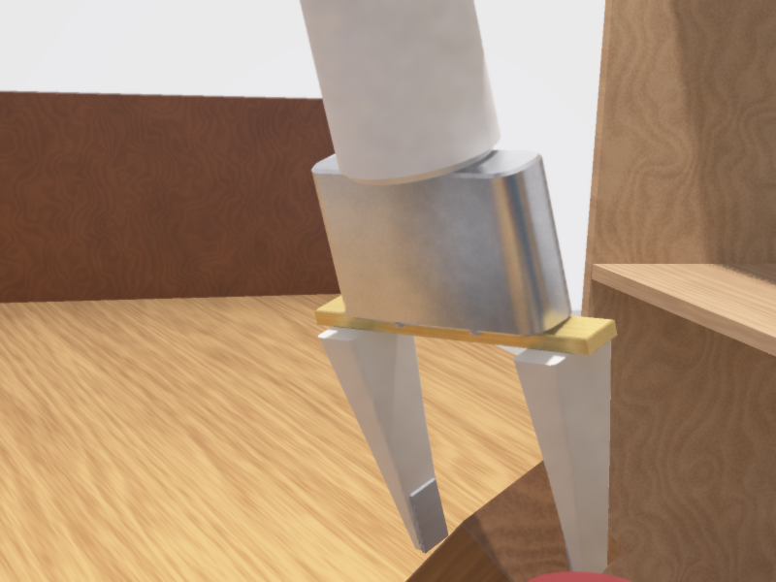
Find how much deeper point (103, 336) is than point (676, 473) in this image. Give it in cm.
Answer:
86.7 centimetres
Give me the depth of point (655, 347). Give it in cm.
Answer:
81.9 centimetres
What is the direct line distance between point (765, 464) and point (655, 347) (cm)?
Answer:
9.0 centimetres
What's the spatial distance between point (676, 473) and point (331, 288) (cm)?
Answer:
117.4 centimetres
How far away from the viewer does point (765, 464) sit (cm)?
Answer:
85.2 centimetres
